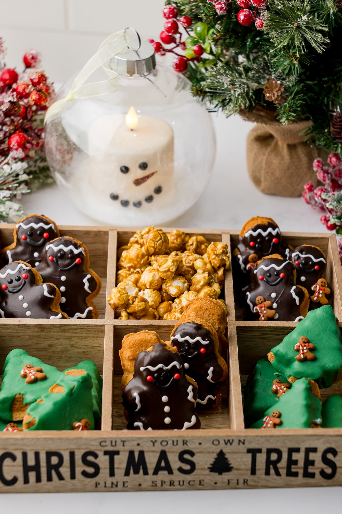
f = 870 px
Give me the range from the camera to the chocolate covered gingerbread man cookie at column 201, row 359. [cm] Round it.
It's about 61 cm away.
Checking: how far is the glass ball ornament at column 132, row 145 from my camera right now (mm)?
The depth is 707 mm.
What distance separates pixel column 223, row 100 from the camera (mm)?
Maybe 724 mm.
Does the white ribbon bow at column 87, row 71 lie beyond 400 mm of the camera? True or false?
true
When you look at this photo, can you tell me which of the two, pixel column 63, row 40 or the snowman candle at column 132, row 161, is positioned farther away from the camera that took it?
My answer is pixel column 63, row 40.
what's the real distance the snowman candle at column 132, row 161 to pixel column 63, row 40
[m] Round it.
Around 0.33 m, point to point.
